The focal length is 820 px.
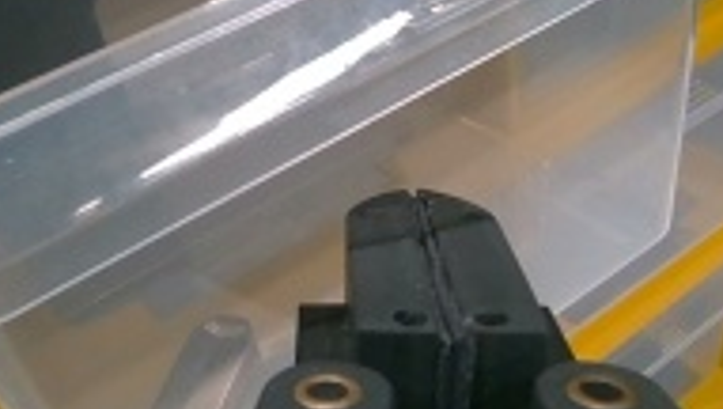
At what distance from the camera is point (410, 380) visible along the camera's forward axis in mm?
83

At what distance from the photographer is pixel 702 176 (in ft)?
0.87

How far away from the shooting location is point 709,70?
22.8cm

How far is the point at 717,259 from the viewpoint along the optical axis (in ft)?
0.94

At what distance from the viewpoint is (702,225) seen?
281 millimetres

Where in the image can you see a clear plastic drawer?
[282, 119]

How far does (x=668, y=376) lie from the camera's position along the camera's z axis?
1.090 ft
